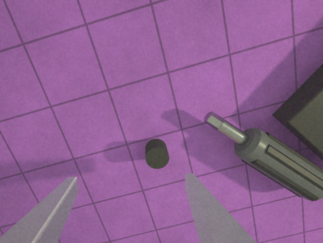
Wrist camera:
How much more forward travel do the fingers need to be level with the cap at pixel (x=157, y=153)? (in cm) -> 2cm
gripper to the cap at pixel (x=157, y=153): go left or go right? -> Right
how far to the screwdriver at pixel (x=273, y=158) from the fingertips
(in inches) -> 4in
